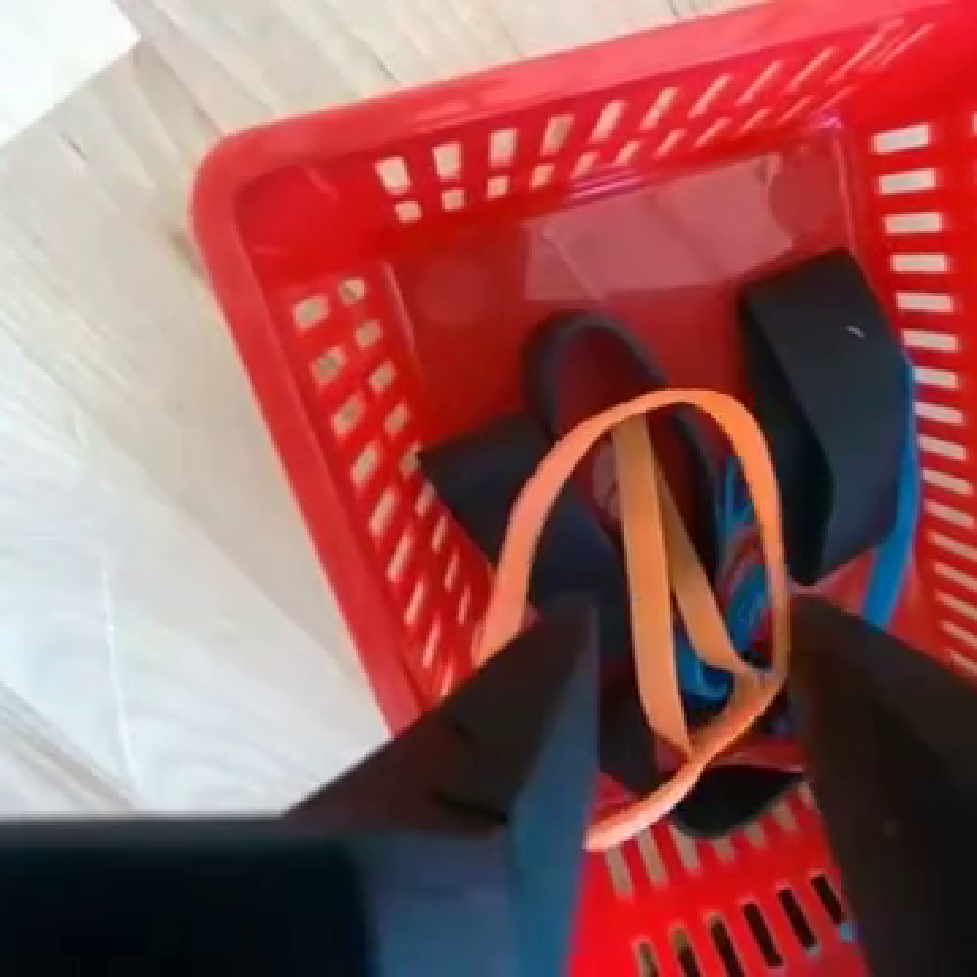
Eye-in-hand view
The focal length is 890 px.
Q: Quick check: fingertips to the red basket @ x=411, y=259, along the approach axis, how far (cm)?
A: Close to 5.6 cm.
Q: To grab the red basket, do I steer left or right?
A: That's left.
